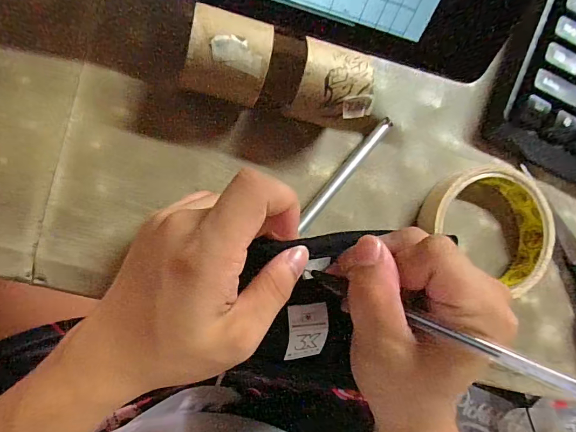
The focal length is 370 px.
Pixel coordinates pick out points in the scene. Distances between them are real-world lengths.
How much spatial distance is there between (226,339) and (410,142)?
0.192 meters

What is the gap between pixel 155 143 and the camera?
21.6 cm

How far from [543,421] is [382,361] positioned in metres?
1.475

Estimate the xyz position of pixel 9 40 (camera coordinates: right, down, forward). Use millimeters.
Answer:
(-157, -99, 195)

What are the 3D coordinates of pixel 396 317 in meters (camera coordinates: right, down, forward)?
(0.045, 0.044, 0.164)

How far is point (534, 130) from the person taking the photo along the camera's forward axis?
11.33 inches

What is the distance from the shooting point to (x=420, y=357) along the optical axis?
17.0cm

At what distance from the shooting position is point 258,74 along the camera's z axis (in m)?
0.200

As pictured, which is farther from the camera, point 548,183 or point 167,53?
point 548,183

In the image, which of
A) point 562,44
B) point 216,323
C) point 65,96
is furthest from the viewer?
point 562,44

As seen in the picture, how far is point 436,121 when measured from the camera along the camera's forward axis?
0.286 m

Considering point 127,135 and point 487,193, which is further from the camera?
point 487,193

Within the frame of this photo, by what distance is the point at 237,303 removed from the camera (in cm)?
16.7

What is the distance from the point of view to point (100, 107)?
0.679ft

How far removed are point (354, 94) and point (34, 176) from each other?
0.185m

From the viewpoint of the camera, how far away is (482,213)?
0.292m

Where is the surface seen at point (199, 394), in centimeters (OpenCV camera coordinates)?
(-9.6, 19.1, 37.2)

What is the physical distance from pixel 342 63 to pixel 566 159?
0.191 m

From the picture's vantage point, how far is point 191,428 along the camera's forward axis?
31.5cm

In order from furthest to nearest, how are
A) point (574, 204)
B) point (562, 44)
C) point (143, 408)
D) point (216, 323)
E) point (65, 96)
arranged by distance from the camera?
1. point (143, 408)
2. point (574, 204)
3. point (562, 44)
4. point (65, 96)
5. point (216, 323)

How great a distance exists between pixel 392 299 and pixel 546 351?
0.205 metres

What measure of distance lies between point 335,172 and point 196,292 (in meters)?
0.141
